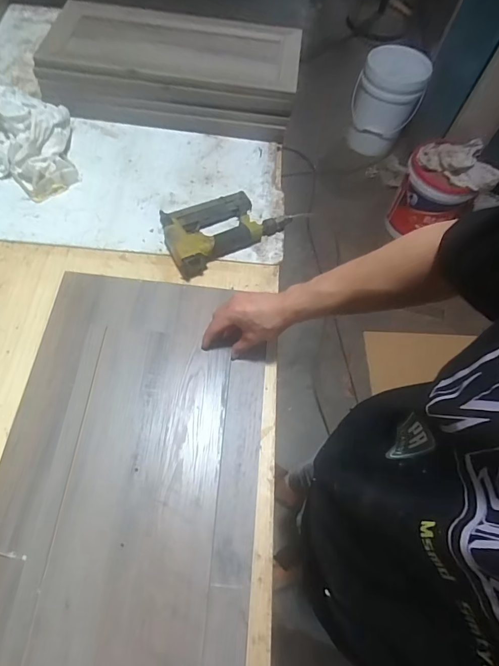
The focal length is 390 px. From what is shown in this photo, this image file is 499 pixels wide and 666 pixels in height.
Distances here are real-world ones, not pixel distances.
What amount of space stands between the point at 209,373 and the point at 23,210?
51.8 centimetres

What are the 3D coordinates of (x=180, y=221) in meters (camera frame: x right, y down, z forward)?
(-0.132, -0.207, 0.746)

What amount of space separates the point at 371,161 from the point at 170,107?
5.709 feet

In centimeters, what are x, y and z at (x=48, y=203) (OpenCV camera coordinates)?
(-40.4, -25.7, 77.8)

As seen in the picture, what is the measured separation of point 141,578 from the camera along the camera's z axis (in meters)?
0.46

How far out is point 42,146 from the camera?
31.37 inches

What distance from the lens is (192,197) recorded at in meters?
0.82

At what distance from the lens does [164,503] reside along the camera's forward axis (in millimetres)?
503

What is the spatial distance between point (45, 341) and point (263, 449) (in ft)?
1.30

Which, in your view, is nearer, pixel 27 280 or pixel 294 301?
pixel 294 301

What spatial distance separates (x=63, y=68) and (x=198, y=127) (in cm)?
30.1

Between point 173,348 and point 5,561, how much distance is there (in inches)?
14.39

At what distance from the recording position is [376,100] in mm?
2182

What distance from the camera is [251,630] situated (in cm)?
46.8

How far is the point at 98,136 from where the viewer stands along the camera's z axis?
905 mm

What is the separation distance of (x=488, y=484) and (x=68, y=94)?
103.9cm

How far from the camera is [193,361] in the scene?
0.61m

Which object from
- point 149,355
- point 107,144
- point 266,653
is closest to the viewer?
point 266,653

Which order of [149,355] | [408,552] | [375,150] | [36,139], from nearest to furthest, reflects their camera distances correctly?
[408,552] < [149,355] < [36,139] < [375,150]

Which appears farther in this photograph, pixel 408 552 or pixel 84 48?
pixel 84 48

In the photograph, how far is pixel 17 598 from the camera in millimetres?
444

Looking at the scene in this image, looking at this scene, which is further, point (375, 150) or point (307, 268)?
point (375, 150)

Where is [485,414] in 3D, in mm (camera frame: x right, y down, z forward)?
(152, 54, 260)
